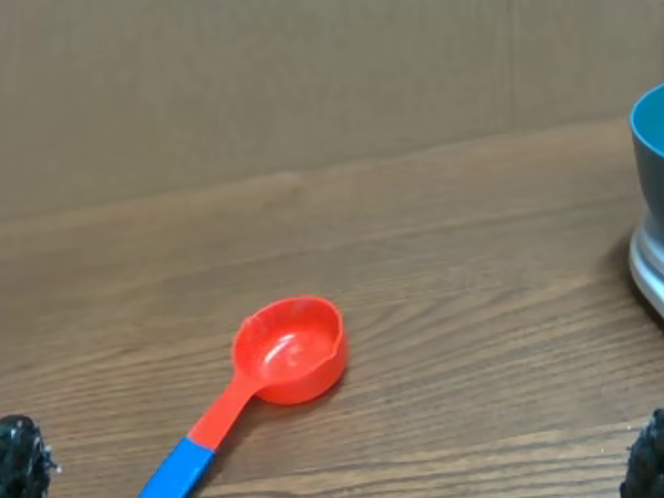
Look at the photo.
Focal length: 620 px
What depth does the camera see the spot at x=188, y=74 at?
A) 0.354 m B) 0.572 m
B
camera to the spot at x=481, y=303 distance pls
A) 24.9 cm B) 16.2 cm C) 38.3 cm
C
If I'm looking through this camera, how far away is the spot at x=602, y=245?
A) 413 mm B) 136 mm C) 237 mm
A
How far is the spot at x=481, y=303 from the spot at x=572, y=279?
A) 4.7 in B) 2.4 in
B
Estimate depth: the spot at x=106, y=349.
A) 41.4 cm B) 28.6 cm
A
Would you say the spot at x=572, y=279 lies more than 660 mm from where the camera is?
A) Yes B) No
B
